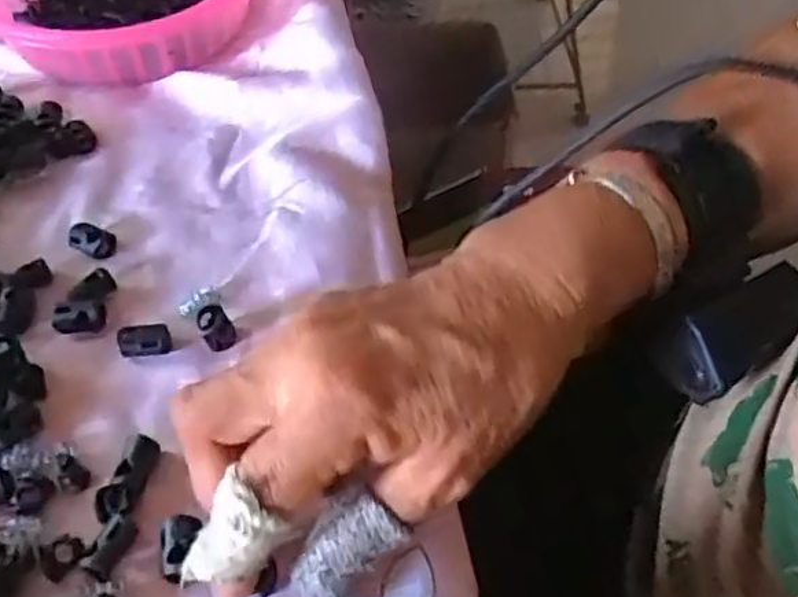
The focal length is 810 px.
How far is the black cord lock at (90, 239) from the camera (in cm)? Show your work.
Edge pixels: (69, 229), (116, 252)
Actual span: about 2.4 cm
Span in the image = sqrt((116 - 69)^2 + (252 - 229)^2) = 52 px
Depth = focal length * actual span / span in the image = 810 * 2.4 / 52 = 37.4 cm
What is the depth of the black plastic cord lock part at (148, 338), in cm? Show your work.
Edge pixels: (117, 343), (172, 338)
Actual span: about 2.3 cm
Span in the image = sqrt((172 - 117)^2 + (343 - 338)^2) = 55 px
Depth = focal length * actual span / span in the image = 810 * 2.3 / 55 = 33.9 cm
